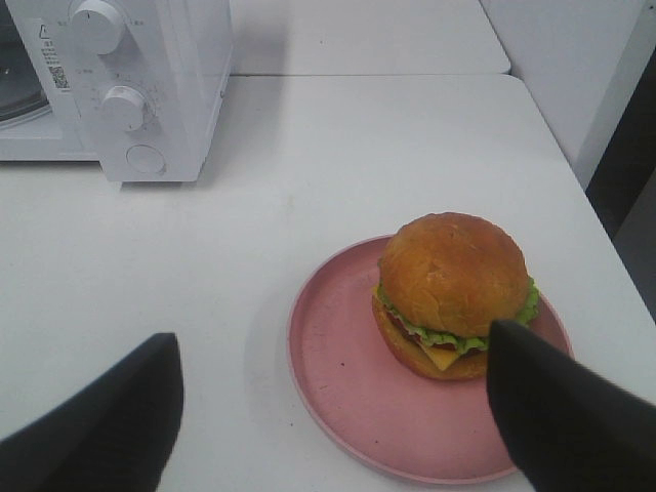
> aligned with the burger located at (453, 292) within 0.05 m? Return a boolean.
false
> In the direction the gripper is pointing, how far off is the burger located at (453, 292) in metres? Number only.
0.200
